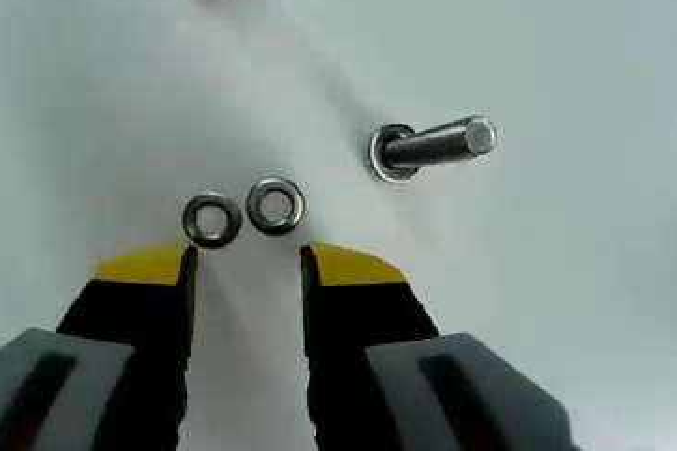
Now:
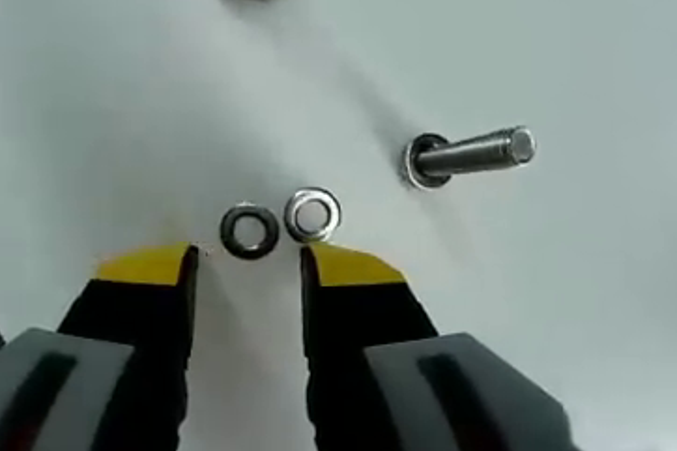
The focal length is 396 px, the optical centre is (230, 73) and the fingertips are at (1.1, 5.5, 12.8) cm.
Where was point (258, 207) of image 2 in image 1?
[221, 197]
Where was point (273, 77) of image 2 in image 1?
[239, 67]
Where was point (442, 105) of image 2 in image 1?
[414, 94]
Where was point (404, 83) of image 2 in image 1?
[372, 73]
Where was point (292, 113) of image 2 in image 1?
[257, 103]
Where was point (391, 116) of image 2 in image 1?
[359, 107]
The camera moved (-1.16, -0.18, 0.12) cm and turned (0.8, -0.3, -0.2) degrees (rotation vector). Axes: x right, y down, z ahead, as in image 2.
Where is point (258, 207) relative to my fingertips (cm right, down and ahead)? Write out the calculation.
In image 1: (221, 197)
Lens distortion: small
With the camera's turn undone = (221, 197) rotated by (-0.8, 0.3, 0.2) degrees = (223, 203)
Shift in x = 223 − 258 = -35 px
Pixels from centre = 223 − 230 = -7 px
Depth = (focal length × move right − pixels from centre × move ahead) / shift = (396 × (-1.16) − (-7) × 0.12) / (-35) = (-459.36 − (-0.84)) / (-35) = -458.52 / (-35) = 13.1 cm
Right of the camera ≈ 1.0 cm
Down from the camera ≈ 4.6 cm
Offset = (right, down, depth) − fingertips = (1.0, 4.6, 13.1) − (1.1, 5.5, 12.8) = (-0.1, -0.9, 0.3) cm
Between the fingers? yes
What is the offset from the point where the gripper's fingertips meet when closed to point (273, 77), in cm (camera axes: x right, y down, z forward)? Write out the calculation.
In image 1: (239, 67)
Lens distortion: small
With the camera's turn undone = (239, 67) rotated by (-0.8, 0.3, 0.2) degrees = (241, 73)
Shift in x = 241 − 273 = -32 px
Pixels from centre = 241 − 230 = 11 px
Depth = (focal length × move right − pixels from centre × move ahead) / shift = (396 × (-1.16) − 11 × 0.12) / (-32) = (-459.36 − 1.32) / (-32) = -460.68 / (-32) = 14.4 cm
Right of the camera = (x − centre x) × depth / focal length = (273 − 230) × 14.4 / 396 = 1.6 cm
Down from the camera = (y − centre y) × depth / focal length = (77 − 73) × 14.4 / 396 = 0.1 cm
Offset = (right, down, depth) − fingertips = (1.6, 0.1, 14.4) − (1.1, 5.5, 12.8) = (0.5, -5.4, 1.6) cm
Between the fingers? no
